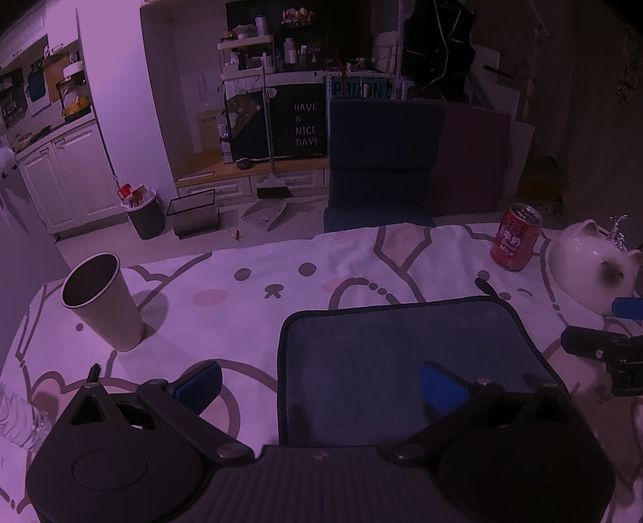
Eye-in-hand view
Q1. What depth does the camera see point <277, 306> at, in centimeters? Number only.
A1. 35.7

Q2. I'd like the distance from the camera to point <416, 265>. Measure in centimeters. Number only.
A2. 40.1

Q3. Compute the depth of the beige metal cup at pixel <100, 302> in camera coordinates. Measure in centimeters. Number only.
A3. 24.6

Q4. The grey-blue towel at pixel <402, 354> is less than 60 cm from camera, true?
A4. Yes.

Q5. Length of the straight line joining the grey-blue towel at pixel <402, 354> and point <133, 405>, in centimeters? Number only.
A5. 26.5

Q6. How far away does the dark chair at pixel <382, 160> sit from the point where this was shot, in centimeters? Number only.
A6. 93.0

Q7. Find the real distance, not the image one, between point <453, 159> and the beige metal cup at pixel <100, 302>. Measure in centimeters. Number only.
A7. 180.0

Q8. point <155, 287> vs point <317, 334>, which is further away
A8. point <155, 287>

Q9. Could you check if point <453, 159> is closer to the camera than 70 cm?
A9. No.

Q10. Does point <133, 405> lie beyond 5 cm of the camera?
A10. Yes.

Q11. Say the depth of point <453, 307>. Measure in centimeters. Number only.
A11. 34.3

